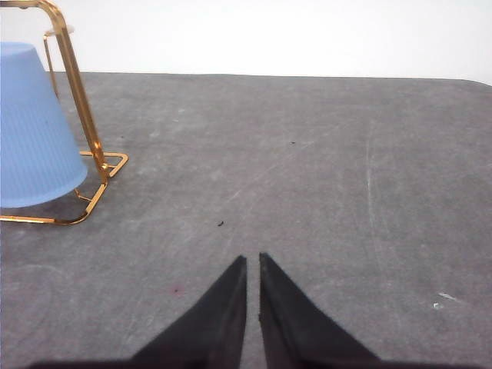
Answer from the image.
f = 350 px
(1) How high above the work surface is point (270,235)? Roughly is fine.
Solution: 0 in
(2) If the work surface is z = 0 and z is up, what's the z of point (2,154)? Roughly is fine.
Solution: 3 in
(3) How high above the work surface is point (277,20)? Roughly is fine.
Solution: 4 in
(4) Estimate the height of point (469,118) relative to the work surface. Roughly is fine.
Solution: 0 in
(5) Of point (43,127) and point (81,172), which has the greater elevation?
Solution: Point (43,127)
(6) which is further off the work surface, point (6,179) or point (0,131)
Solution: Point (0,131)
